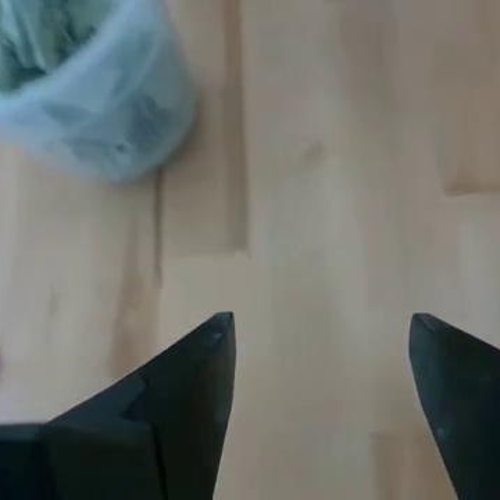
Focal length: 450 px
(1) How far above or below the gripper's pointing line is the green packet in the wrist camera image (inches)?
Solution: up by 2.9
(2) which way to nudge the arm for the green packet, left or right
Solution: left
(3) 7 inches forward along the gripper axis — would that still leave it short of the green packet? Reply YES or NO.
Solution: NO
